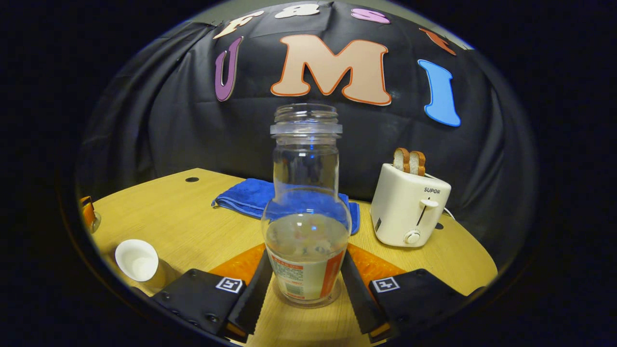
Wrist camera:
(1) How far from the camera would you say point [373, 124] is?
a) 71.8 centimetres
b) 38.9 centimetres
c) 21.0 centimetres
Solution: b
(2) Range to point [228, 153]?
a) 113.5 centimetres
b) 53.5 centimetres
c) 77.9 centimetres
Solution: b
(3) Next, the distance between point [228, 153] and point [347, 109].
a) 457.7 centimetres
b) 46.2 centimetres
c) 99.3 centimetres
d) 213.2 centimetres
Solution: b
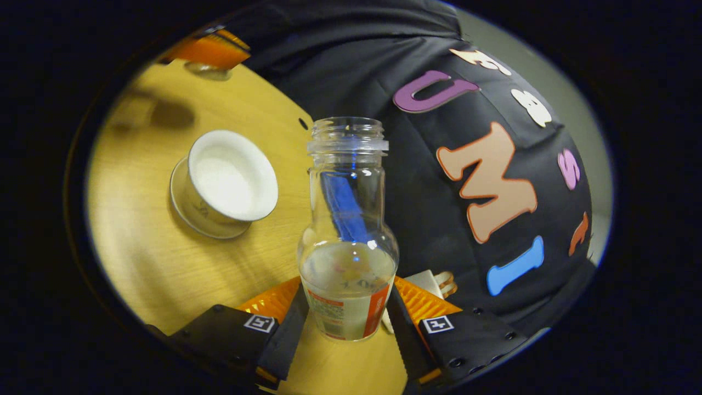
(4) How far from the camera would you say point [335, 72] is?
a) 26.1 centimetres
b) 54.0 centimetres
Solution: b
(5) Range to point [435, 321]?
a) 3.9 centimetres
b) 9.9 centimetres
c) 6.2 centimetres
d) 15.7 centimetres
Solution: c
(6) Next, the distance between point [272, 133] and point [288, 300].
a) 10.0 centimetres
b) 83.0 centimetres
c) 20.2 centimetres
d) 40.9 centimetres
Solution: d
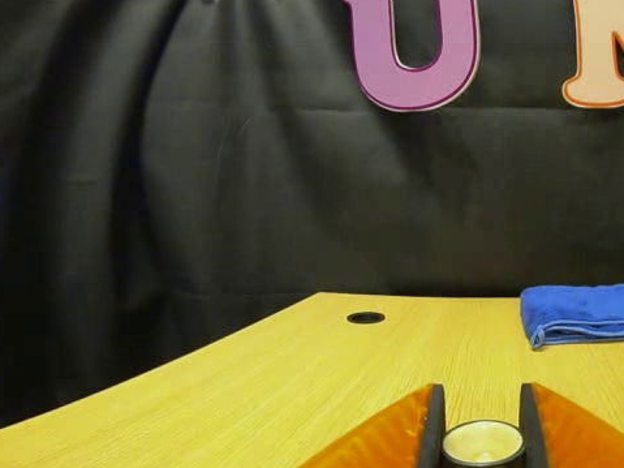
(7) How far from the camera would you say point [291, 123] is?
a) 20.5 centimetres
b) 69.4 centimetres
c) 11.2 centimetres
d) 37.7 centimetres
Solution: b
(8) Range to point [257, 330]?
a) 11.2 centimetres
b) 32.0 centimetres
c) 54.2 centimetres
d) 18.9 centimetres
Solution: c
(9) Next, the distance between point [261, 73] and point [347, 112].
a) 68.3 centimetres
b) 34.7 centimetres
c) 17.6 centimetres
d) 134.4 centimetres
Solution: c
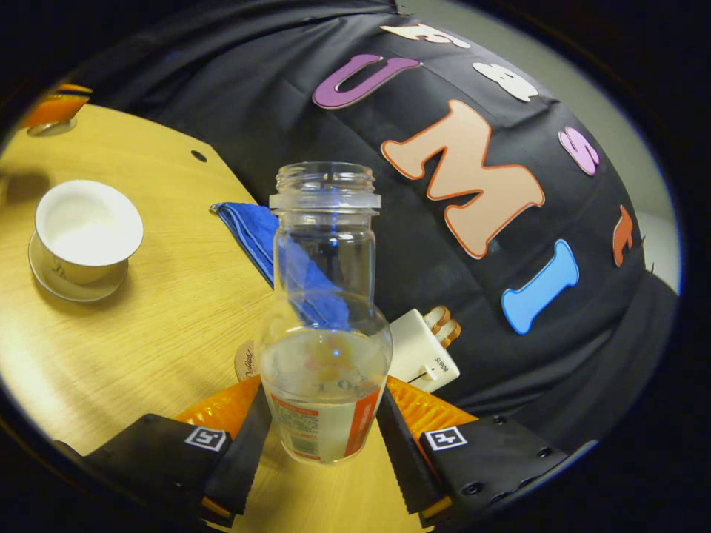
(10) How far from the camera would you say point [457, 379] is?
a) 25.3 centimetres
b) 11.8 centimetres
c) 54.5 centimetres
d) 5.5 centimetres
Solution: c
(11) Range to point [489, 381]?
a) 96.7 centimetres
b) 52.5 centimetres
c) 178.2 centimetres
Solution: b
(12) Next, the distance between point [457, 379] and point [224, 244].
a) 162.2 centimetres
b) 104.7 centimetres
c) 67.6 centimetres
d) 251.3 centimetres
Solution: c
